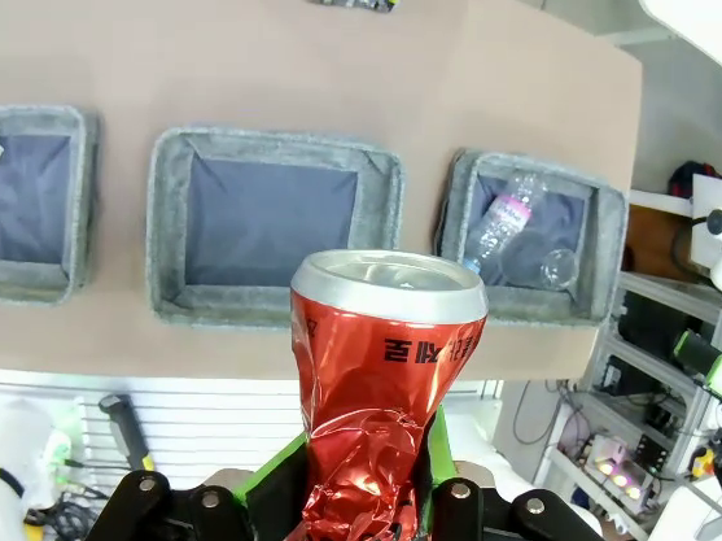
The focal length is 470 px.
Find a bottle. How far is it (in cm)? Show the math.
Pixel: (510, 213)
Edges: (487, 212), (519, 232)
Size in the image = √((519 − 487)² + (232 − 212)²) = 38 px
Physical size ≈ 5.1 cm
Depth = focal length × physical size / size in the image = 470 × 5.1 / 38 = 63.1 cm
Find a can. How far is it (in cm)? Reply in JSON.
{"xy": [388, 323], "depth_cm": 11.0}
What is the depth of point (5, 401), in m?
0.677
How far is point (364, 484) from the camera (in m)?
0.121
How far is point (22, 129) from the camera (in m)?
0.447
